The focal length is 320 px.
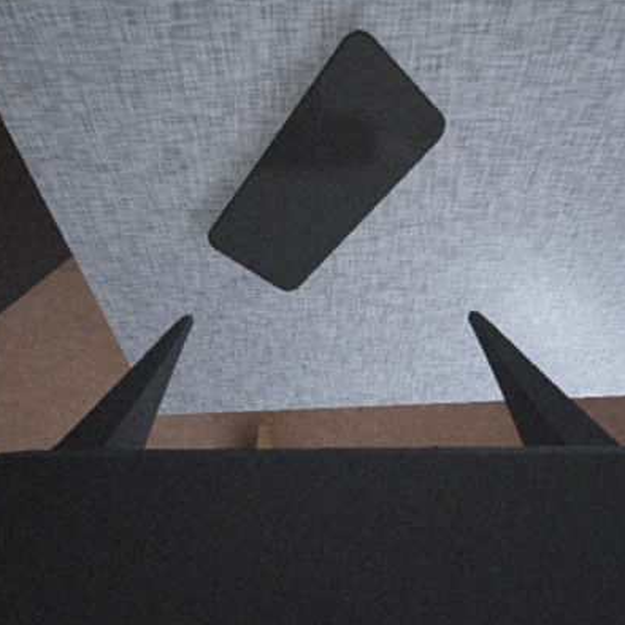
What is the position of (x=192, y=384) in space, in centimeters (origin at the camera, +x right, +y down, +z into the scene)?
(-11.7, 6.7, 33.4)

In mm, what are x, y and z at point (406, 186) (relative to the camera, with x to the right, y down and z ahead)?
(64, -86, 202)

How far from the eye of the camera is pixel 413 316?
27.7cm

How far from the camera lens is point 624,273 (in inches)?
9.76

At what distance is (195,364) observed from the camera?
314 millimetres

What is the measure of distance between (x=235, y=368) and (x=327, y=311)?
0.111 meters

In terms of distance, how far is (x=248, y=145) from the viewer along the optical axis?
186mm

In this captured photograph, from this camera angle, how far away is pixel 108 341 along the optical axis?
5.003 feet

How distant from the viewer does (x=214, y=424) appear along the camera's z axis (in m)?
1.955

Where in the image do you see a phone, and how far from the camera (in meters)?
(329, 164), 0.186 meters

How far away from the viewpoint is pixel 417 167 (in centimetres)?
19.4

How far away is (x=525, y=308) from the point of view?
0.271m
